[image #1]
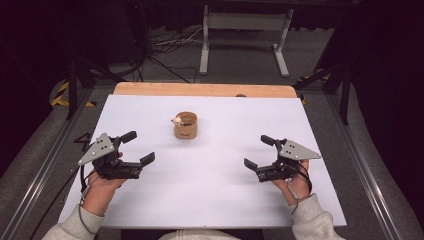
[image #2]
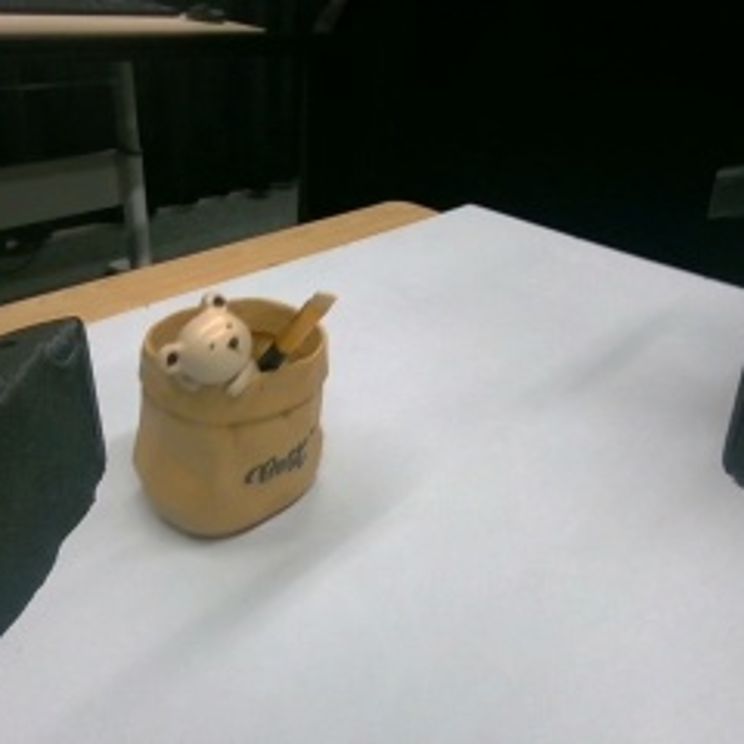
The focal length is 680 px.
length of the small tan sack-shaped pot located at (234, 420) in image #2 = 11 cm
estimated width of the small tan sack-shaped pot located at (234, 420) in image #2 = 7 cm
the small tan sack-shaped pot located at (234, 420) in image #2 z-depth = 26 cm
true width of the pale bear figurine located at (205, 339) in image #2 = 3 cm
